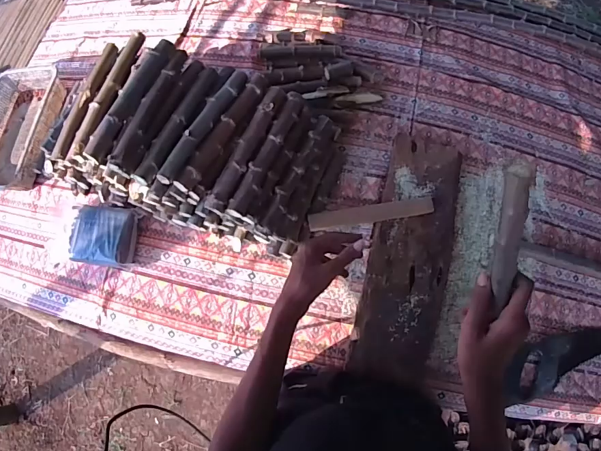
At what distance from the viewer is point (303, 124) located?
2.118ft

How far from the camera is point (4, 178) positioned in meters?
0.81

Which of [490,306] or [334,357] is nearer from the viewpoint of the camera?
[490,306]

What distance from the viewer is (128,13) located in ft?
2.90

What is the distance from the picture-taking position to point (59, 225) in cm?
73.9

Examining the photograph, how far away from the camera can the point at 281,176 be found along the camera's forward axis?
0.63 meters

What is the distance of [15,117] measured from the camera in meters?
0.83

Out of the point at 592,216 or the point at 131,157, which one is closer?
the point at 131,157

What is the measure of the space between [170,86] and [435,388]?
24.82 inches

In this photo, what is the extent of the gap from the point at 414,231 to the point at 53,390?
1.62 metres

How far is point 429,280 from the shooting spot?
0.65 metres

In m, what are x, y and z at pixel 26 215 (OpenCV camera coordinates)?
(-0.598, -0.036, 0.772)

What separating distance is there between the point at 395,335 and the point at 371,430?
252 millimetres

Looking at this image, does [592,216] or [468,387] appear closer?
[468,387]

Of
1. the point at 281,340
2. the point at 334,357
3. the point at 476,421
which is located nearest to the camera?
the point at 476,421

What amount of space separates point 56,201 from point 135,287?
27.5 centimetres

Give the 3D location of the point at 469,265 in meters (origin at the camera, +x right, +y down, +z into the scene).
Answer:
(0.285, 0.064, 0.664)

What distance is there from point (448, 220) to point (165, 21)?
29.91 inches

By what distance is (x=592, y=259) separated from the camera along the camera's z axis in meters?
0.65

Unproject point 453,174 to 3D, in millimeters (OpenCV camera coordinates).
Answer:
(262, -92, 688)

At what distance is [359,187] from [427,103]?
0.22m

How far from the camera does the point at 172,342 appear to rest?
2.217 feet

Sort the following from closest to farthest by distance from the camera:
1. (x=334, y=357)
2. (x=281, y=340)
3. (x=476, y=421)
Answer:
(x=476, y=421), (x=281, y=340), (x=334, y=357)
